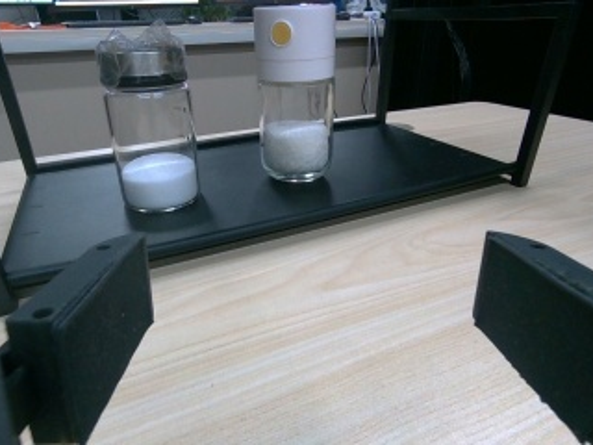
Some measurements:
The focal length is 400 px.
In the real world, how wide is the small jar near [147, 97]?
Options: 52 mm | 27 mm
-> 52 mm
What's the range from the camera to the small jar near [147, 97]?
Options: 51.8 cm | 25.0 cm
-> 25.0 cm
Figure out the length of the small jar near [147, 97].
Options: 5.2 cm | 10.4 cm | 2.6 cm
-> 10.4 cm
